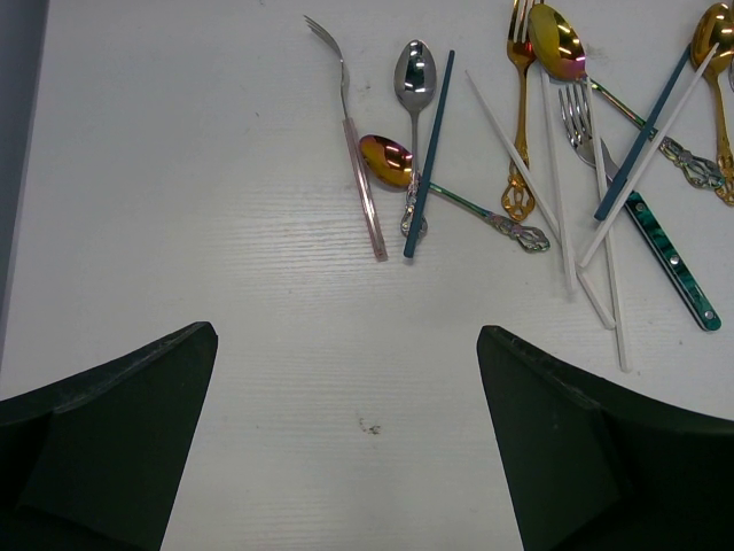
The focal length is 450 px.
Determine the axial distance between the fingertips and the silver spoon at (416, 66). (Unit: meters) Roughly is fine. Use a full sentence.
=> For the fingertips to be even with the silver spoon at (416, 66), the arm must advance 0.27 m.
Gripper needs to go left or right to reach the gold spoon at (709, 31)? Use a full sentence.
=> The gold spoon at (709, 31) lies to the gripper's right.
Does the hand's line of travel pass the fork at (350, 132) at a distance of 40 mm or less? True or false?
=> false
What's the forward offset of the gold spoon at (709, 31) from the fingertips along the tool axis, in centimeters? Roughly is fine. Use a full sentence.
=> The fingertips would draw level with the gold spoon at (709, 31) after a forward move of 30 cm.
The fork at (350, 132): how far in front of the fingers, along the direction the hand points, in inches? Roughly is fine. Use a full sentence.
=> Only counting the approach direction, the fork at (350, 132) is forward of the fingertip plane by 9 in.
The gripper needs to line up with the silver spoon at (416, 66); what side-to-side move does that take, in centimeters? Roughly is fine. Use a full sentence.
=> Lining my fingers up with the silver spoon at (416, 66) takes a sideways move of 5 cm to the right.
